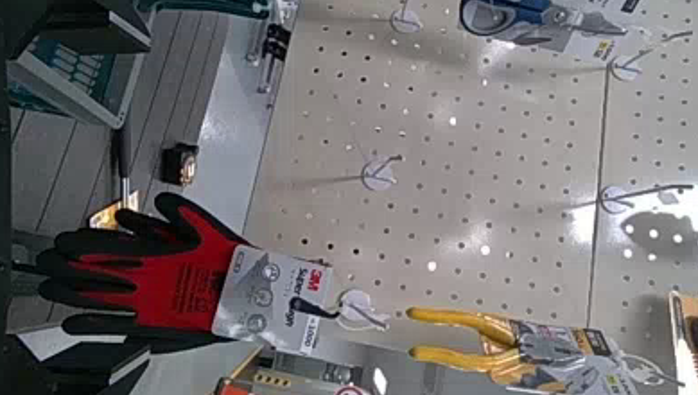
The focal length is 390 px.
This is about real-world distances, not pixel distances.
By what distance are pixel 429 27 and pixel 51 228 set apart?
0.56m

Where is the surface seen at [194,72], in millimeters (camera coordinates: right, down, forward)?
(-339, -275, 846)

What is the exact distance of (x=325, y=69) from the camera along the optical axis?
0.47m

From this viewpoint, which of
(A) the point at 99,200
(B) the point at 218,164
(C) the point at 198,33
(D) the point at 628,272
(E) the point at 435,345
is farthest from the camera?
(B) the point at 218,164

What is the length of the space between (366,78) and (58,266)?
36.3 centimetres

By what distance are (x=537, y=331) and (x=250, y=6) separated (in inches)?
16.08

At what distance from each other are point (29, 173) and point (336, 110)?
14.77 inches

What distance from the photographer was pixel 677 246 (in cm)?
45.5

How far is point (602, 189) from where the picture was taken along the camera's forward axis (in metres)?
0.46

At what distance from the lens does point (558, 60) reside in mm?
491

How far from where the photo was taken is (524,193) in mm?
456

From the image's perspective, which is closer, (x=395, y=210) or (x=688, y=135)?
(x=395, y=210)

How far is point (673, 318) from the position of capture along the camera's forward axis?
0.42 metres

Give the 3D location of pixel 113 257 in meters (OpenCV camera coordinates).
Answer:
(-0.191, 0.049, 0.310)

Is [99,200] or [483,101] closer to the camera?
[483,101]

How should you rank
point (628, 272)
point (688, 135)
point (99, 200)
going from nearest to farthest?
point (628, 272) < point (688, 135) < point (99, 200)

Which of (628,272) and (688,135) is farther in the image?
(688,135)

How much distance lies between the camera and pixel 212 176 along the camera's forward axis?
4.234 feet

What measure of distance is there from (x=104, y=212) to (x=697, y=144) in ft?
2.74

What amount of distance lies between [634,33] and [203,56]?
0.80 metres

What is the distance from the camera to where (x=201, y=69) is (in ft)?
2.87

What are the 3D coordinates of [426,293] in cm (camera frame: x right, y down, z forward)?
(8.5, 10.6, 42.8)

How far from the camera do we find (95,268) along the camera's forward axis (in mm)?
306
